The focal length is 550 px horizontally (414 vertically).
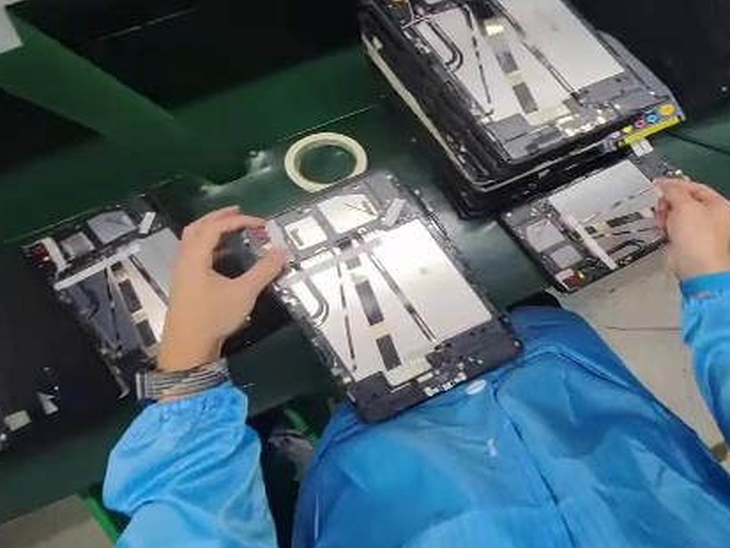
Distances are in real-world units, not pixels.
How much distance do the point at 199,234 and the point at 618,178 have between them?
1.631 ft

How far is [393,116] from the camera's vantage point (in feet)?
2.230

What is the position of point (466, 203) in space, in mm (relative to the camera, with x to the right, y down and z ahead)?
(120, -108, 642)

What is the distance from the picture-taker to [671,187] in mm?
502

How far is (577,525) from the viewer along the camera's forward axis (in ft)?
0.845

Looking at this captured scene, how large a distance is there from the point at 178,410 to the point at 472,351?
22.4 cm

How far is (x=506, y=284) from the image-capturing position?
27.99 inches

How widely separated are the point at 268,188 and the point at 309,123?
0.412 ft

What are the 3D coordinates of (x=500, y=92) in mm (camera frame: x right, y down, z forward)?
(108, -191, 410)

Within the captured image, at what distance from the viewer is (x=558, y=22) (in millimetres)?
407

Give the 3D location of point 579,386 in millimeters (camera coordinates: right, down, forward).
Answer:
(180, 124, 475)

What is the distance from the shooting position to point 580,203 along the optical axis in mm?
656

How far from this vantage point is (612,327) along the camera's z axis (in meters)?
1.400

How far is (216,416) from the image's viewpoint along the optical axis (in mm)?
455

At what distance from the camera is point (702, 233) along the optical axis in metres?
0.466
